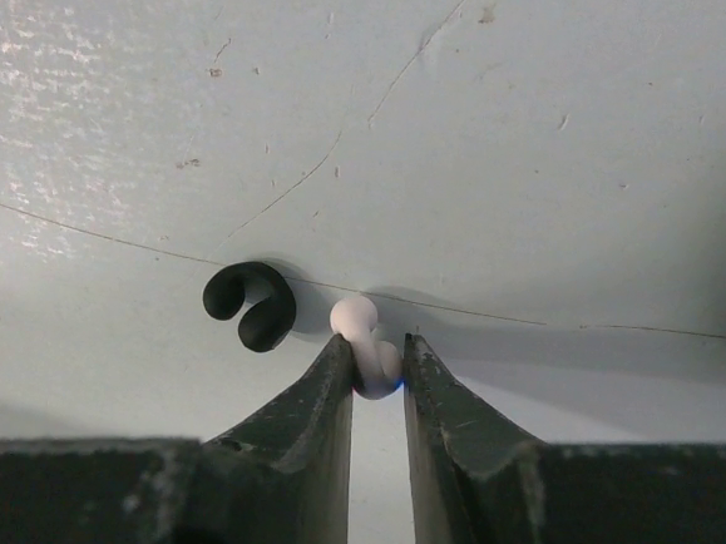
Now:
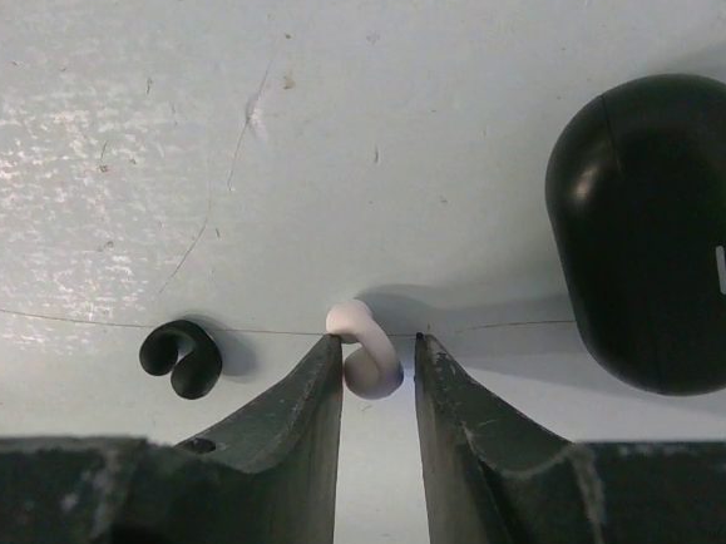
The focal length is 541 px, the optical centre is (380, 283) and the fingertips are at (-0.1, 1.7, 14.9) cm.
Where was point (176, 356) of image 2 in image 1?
[242, 301]
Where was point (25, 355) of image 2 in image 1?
[46, 269]
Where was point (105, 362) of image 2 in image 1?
[146, 294]
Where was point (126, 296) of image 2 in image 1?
[195, 224]
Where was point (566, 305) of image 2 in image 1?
out of view
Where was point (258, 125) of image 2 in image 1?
[431, 59]
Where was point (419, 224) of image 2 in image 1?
[584, 206]
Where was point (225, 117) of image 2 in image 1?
[392, 40]
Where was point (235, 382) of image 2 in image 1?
[302, 340]
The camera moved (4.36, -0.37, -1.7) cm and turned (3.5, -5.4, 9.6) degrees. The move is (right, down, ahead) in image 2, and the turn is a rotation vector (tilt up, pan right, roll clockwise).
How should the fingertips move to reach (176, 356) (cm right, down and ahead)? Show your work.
Same point in image 1: (242, 301)
Lens distortion: small
Corrected for the turn = (242, 301) rotated by (-3.5, 5.4, -9.6) degrees = (302, 352)
Disparity in x = 302 − 176 = 126 px
Pixels from centre = 302 − 380 = -78 px
Depth = (focal length × move right − pixels from centre × move ahead) / disparity = (541 × 4.36 − (-78) × (-1.7)) / 126 = (2358.76 − 132.6) / 126 = 2226.16 / 126 = 17.7 cm
Right of the camera = (x − centre x) × depth / focal length = (176 − 380) × 17.7 / 541 = -6.7 cm
Down from the camera = (y − centre y) × depth / focal length = (356 − 283) × 17.7 / 541 = 2.4 cm
From the fingertips = (right, down, depth) − fingertips = (-6.7, 2.4, 17.7) − (-0.1, 1.7, 14.9) = (-6.6, 0.7, 2.8) cm
Would closing now pinch that exact spot? no
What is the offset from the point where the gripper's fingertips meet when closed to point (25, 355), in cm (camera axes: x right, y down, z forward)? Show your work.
Same point in image 1: (46, 269)
Lens distortion: small
Corrected for the turn = (46, 269) rotated by (-3.5, 5.4, -9.6) degrees = (116, 351)
Disparity in x = 116 − 25 = 91 px
Pixels from centre = 116 − 380 = -264 px
Depth = (focal length × move right − pixels from centre × move ahead) / disparity = (541 × 4.36 − (-264) × (-1.7)) / 91 = (2358.76 − 448.8) / 91 = 1909.96 / 91 = 21.0 cm
Right of the camera = (x − centre x) × depth / focal length = (25 − 380) × 21.0 / 541 = -13.8 cm
Down from the camera = (y − centre y) × depth / focal length = (355 − 283) × 21.0 / 541 = 2.8 cm
From the fingertips = (right, down, depth) − fingertips = (-13.8, 2.8, 21.0) − (-0.1, 1.7, 14.9) = (-13.7, 1.1, 6.1) cm
Would closing now pinch that exact spot? no
